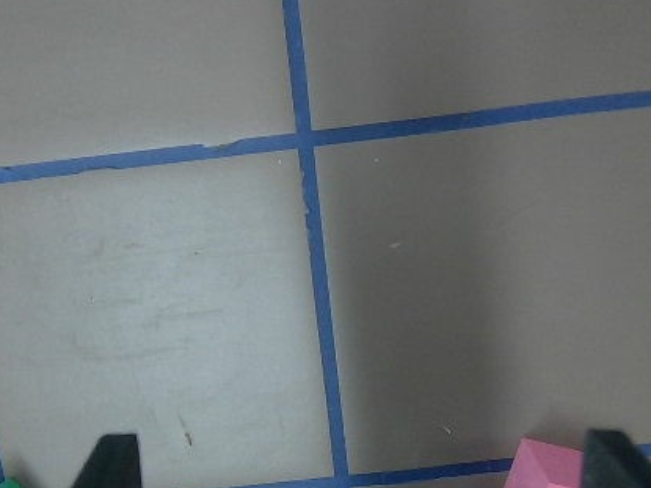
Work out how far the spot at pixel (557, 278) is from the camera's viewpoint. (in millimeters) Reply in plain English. In this image, the depth of the spot at pixel (557, 278) is roughly 477 millimeters.
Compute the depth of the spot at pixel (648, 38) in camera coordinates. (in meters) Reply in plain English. In camera coordinates, the spot at pixel (648, 38) has a depth of 0.449 meters.
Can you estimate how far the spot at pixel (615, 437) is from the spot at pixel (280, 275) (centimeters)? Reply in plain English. A straight line from the spot at pixel (280, 275) to the spot at pixel (615, 437) would be 34.5 centimeters long.
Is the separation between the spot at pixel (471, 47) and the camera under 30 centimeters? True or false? False.
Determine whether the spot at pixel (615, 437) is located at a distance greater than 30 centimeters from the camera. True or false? False.
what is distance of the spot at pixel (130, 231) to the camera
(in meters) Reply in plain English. In camera coordinates, the spot at pixel (130, 231) has a depth of 0.464 meters.
